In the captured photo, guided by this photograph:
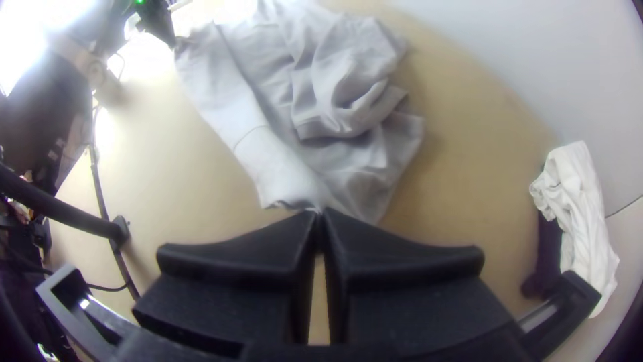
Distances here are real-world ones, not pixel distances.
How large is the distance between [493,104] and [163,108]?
2.022 feet

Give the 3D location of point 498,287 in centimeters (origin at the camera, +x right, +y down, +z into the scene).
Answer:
(24.4, 18.6, 20.5)

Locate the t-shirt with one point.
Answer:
(280, 161)

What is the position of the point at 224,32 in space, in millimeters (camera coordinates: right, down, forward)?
(-206, -256, 407)

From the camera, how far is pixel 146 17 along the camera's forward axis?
279 millimetres

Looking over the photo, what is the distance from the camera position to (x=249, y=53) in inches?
14.20

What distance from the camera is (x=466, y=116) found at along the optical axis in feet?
1.082

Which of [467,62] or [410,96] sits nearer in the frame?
[410,96]

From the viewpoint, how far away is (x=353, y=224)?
0.247ft

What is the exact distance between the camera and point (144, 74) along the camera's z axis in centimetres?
39.1

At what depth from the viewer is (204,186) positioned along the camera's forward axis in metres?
0.278

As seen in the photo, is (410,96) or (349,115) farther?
(410,96)

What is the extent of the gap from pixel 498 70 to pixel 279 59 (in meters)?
0.545

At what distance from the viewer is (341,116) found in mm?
262

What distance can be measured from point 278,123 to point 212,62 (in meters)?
0.177

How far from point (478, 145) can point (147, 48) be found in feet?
2.586

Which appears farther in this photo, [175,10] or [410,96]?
[175,10]

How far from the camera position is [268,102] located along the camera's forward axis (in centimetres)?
30.9
